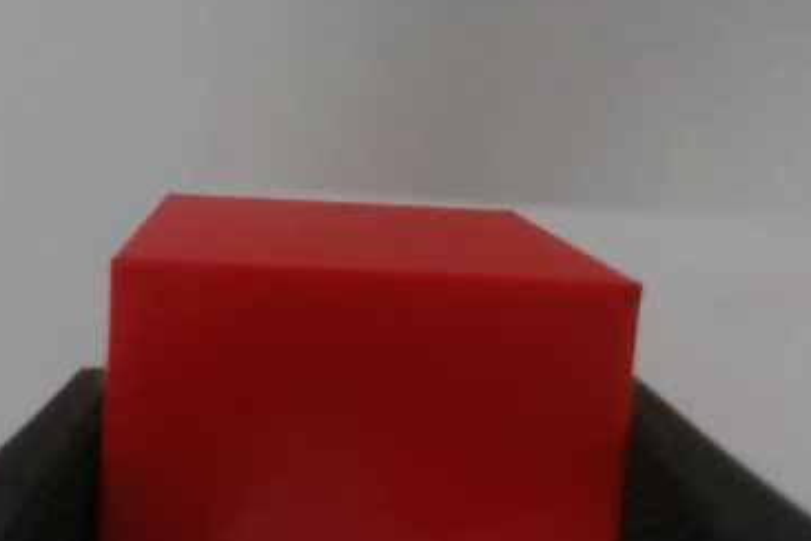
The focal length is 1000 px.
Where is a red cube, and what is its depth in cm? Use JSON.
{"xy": [368, 371], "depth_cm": 9.5}
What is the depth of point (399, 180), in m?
0.194
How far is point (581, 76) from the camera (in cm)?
19.3
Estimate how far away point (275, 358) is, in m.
0.095
